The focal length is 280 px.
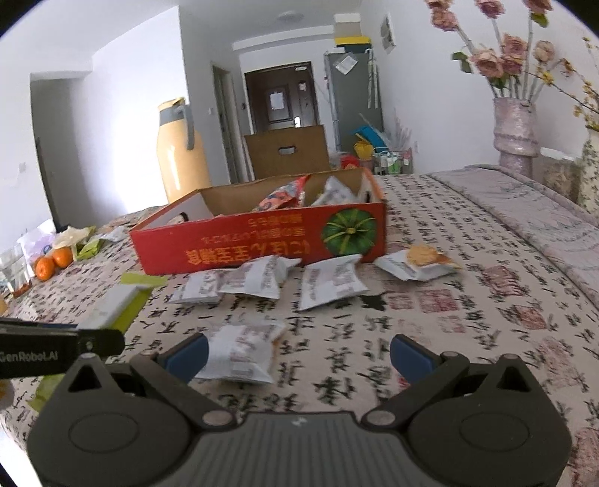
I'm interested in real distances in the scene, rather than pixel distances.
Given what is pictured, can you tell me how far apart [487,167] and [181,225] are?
2.521 ft

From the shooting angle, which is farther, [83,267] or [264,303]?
[83,267]

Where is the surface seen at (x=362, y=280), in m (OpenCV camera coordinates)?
(0.061, 0.009, 0.272)

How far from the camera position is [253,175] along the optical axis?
122.9 cm

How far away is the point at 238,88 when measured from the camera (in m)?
3.730

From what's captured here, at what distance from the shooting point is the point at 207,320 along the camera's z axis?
24.6 cm

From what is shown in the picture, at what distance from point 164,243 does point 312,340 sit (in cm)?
22.7

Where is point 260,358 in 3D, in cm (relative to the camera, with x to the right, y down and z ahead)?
(-2.6, 5.6, 17.2)

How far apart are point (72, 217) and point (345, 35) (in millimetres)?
4638

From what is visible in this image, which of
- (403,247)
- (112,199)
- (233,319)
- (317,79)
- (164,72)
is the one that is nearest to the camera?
(233,319)

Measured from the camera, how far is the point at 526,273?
0.231 meters

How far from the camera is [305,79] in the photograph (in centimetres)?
391.9

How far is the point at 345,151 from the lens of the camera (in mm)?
2899

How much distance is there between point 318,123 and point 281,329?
4.831 meters

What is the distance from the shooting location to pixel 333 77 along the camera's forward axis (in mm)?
2496

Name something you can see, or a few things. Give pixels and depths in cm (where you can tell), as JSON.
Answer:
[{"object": "held green packet", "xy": [116, 304]}, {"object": "box", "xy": [262, 247], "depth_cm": 30.5}]

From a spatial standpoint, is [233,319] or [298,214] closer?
[233,319]

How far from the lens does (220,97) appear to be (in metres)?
3.266
